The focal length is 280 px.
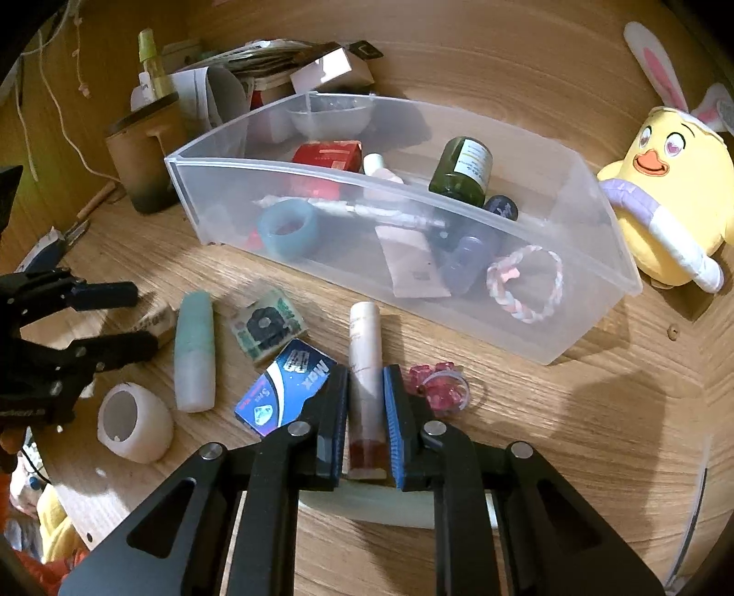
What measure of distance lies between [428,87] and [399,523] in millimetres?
388

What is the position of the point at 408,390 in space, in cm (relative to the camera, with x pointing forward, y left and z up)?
(12.5, -2.2, -4.0)

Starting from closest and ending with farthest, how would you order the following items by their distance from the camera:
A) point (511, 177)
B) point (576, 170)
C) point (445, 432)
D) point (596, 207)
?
1. point (445, 432)
2. point (596, 207)
3. point (576, 170)
4. point (511, 177)

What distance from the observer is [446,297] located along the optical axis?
0.129m

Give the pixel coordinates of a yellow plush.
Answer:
(665, 192)

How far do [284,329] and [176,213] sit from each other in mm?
204

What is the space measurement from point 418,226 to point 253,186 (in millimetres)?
83

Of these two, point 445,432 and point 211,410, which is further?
point 211,410

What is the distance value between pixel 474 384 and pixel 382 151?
0.710 feet

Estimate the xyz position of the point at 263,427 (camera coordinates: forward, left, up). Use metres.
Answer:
(0.108, 0.042, -0.053)

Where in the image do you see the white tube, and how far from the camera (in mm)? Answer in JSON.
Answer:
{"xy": [365, 367], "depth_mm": 118}

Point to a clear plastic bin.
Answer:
(573, 321)

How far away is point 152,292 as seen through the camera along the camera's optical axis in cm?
16.6

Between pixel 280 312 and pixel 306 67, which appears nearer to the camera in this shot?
pixel 280 312

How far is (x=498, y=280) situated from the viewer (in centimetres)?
10.4

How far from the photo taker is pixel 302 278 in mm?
169

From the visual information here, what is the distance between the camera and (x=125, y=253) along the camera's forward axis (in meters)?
0.197

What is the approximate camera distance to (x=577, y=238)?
13.6 centimetres

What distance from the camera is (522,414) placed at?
0.376 ft

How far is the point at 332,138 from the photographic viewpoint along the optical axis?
0.247 m
